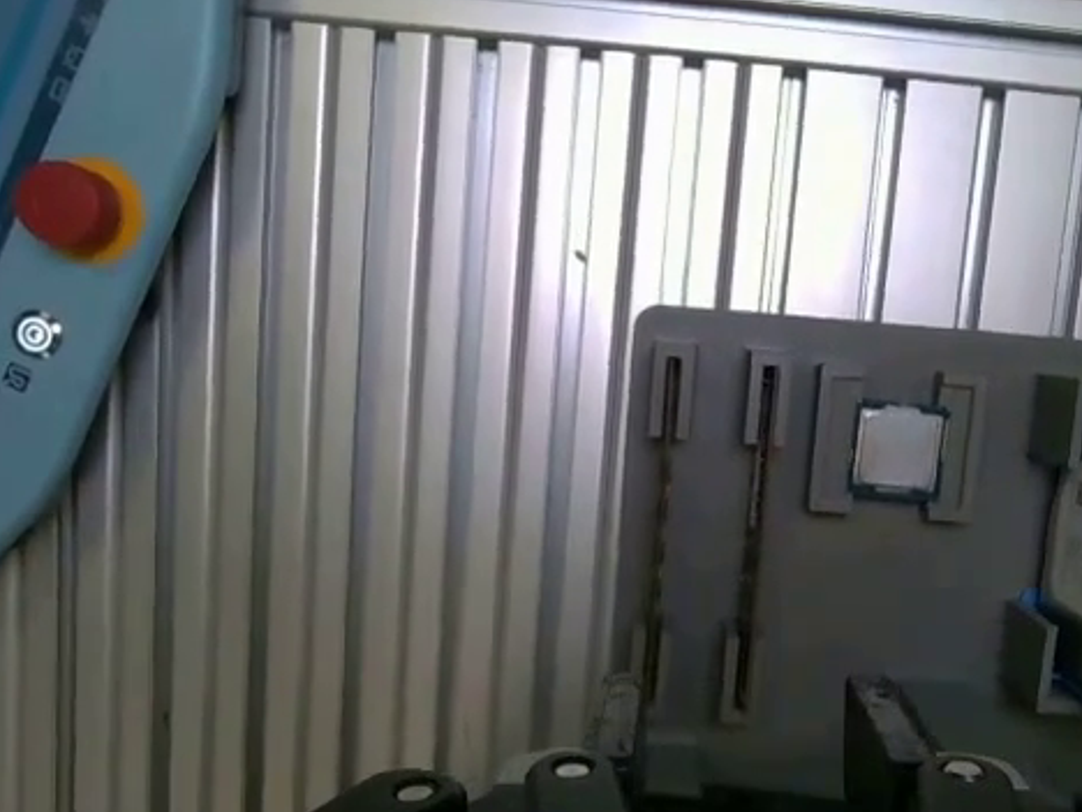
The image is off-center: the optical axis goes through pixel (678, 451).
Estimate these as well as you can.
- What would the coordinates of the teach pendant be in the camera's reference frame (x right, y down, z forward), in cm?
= [-21.2, -7.3, 30.8]
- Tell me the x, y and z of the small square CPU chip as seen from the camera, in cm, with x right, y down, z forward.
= [8.4, -0.1, 35.3]
